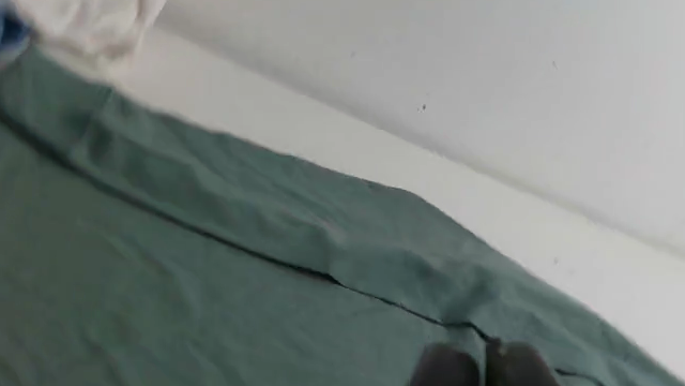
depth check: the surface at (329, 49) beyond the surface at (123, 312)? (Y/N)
Y
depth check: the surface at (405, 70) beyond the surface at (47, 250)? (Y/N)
Y
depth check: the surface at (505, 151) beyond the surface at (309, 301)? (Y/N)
Y
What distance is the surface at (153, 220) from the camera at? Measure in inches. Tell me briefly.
I'd estimate 23.2 inches.
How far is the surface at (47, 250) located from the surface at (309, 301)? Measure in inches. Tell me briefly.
Somewhere around 6.4 inches.
